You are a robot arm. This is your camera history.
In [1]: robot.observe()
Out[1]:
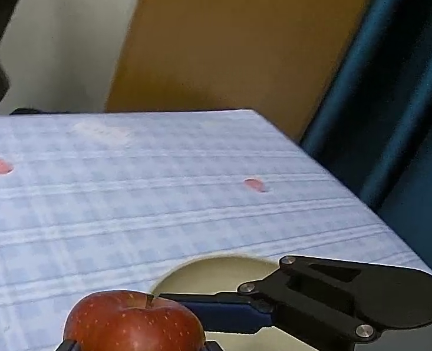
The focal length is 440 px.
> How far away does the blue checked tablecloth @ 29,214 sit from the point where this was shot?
29.8 cm.
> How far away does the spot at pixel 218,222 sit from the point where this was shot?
38.2 cm.
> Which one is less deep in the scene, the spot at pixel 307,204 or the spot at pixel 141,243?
The spot at pixel 141,243.
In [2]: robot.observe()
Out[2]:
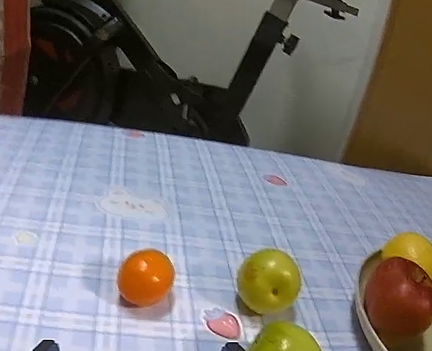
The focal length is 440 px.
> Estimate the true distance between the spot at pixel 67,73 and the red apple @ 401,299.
114.5 cm.
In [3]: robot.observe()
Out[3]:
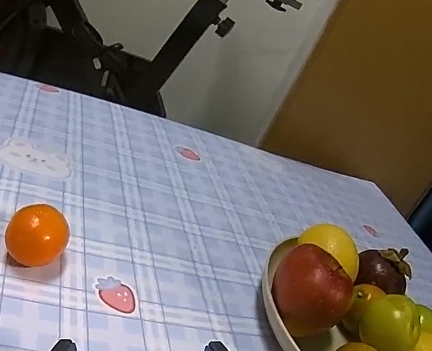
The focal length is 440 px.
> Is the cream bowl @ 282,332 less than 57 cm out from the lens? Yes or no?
Yes.
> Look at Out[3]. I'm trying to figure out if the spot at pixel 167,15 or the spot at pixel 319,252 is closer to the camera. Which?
The spot at pixel 319,252.
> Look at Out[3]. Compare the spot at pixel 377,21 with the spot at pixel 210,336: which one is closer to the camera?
The spot at pixel 210,336.
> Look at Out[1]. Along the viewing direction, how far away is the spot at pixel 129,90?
63.8 cm.
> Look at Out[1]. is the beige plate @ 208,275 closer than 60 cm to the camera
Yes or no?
Yes.
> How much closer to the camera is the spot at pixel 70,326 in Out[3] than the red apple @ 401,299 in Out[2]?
5.3 cm.
